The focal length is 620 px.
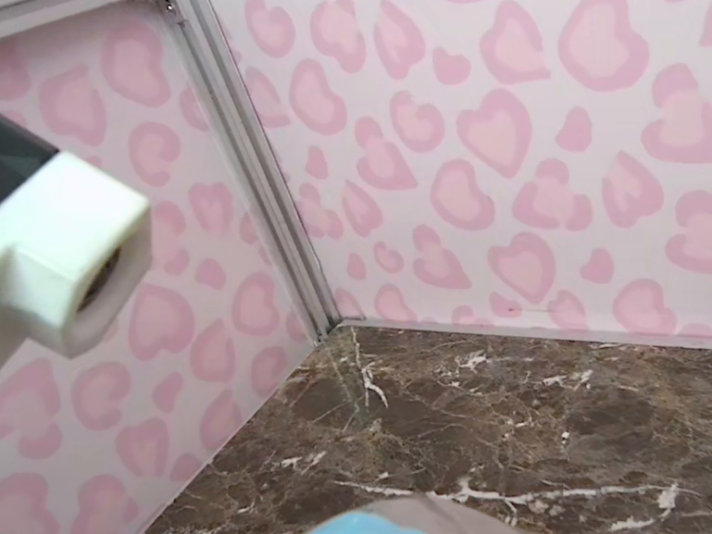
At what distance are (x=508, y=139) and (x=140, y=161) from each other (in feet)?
1.191

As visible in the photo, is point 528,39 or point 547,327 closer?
point 528,39

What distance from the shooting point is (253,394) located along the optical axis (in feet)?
2.492

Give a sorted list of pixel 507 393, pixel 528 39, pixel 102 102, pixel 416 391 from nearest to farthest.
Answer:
1. pixel 528 39
2. pixel 507 393
3. pixel 416 391
4. pixel 102 102

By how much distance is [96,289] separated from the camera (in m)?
0.139

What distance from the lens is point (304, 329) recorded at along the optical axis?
2.679ft

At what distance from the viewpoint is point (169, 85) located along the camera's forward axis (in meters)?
0.690

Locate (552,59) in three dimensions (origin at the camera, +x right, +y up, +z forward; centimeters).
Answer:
(16.3, 15.8, 49.9)

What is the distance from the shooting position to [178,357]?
692mm

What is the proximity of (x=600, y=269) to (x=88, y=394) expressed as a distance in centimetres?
49.0

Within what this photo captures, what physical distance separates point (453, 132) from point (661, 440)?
1.038 feet

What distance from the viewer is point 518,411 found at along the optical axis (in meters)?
0.516

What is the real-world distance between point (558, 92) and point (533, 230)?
12.9cm

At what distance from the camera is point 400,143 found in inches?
24.78

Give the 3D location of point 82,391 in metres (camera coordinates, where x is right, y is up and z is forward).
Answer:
(-0.244, -0.109, 0.623)

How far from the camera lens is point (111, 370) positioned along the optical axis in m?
0.642

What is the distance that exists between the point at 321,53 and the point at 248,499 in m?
0.398

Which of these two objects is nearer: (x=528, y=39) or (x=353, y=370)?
(x=528, y=39)

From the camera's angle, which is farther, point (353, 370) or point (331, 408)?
point (353, 370)

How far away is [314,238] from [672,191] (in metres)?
0.425

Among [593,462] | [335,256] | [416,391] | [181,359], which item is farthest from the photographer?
[335,256]

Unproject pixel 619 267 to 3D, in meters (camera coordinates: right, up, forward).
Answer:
(0.246, -0.001, 0.546)

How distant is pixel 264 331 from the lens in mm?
772
